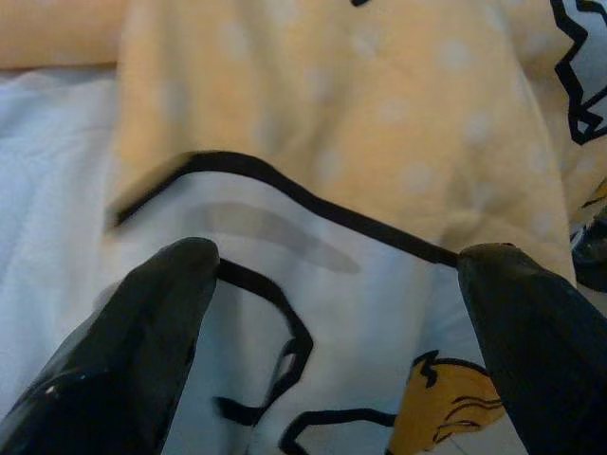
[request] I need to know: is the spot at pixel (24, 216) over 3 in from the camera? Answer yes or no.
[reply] yes
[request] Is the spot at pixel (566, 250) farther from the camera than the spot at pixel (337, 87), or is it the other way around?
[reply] the spot at pixel (566, 250)
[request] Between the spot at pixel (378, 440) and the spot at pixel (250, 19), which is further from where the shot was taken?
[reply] the spot at pixel (378, 440)
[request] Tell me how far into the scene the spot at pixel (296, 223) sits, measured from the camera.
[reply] 5.0 in
